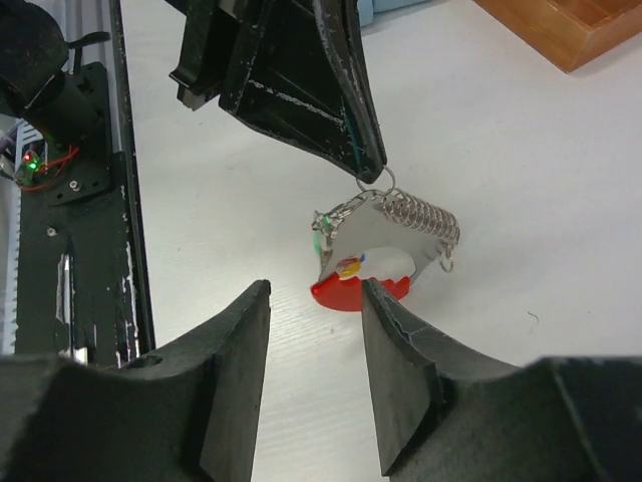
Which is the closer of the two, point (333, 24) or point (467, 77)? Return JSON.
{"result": "point (333, 24)"}
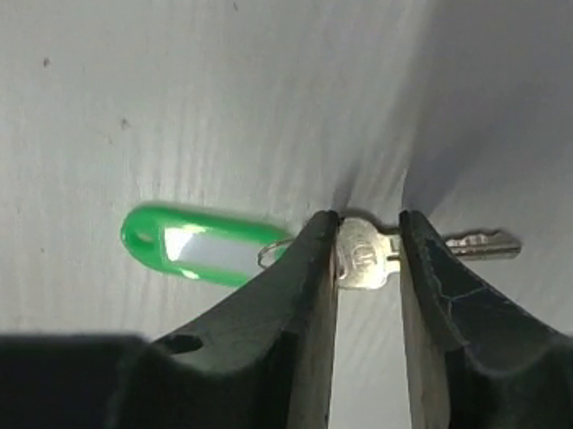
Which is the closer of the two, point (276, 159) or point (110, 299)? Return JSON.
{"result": "point (276, 159)"}
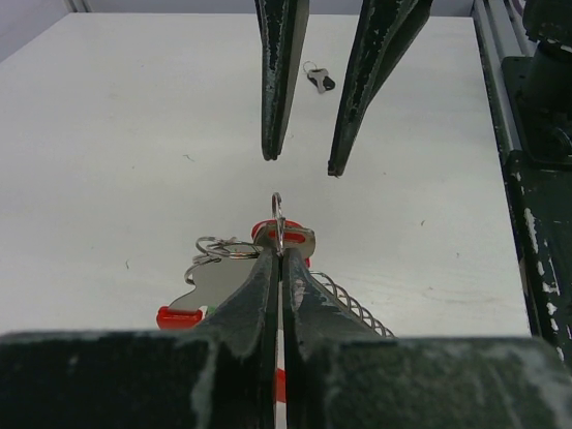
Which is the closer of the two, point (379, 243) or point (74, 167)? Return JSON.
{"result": "point (379, 243)"}
